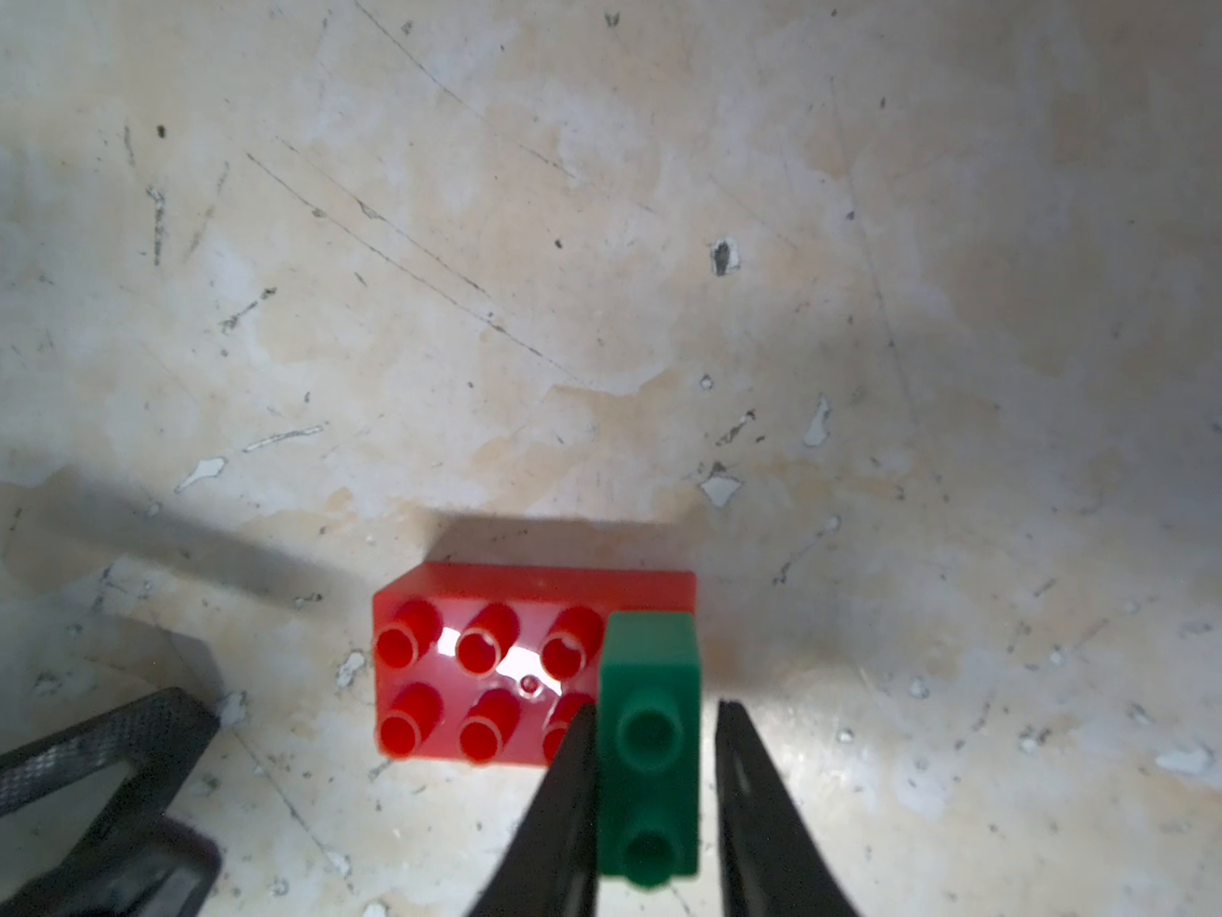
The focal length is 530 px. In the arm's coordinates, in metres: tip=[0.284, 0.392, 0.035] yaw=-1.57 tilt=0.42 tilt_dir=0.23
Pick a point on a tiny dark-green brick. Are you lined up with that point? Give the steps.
Tiny dark-green brick: at (650, 709)
Where the gripper would land: (648, 733)
Error right in the image ≈ 0.003 m
Error up in the image ≈ 0.017 m
Image right, in the arm's axes = (cos(yaw), sin(yaw)) = (cos(-1.57), sin(-1.57)) = (0.001, -1.000)
Image up, in the arm's axes = (-sin(yaw), cos(yaw)) = (1.000, 0.001)
Move = error right × image right + error up × image up = 0.003 × (0.001, -1.000) + 0.017 × (1.000, 0.001) = (0.017, -0.003) m
Target = tip + move = (0.284, 0.392) + (0.017, -0.003) = (0.301, 0.389) m
Length of the move = √(0.017² + (-0.003)²) = 0.017 m
Lined up (within 0.02 m)? 0.017 < 0.02, so yes
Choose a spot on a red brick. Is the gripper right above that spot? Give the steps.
Red brick: at (488, 665)
Where the gripper would land: (648, 733)
Error right in the image ≈ -0.029 m
Error up in the image ≈ 0.010 m
Image right, in the arm's axes = (cos(yaw), sin(yaw)) = (cos(-1.57), sin(-1.57)) = (0.001, -1.000)
Image up, in the arm's axes = (-sin(yaw), cos(yaw)) = (1.000, 0.001)
Move = error right × image right + error up × image up = -0.029 × (0.001, -1.000) + 0.010 × (1.000, 0.001) = (0.010, 0.029) m
Target = tip + move = (0.284, 0.392) + (0.010, 0.029) = (0.294, 0.421) m
Length of the move = √(0.010² + 0.029²) = 0.031 m
Lined up (within 0.02 m)? 0.031 ≥ 0.02, so no
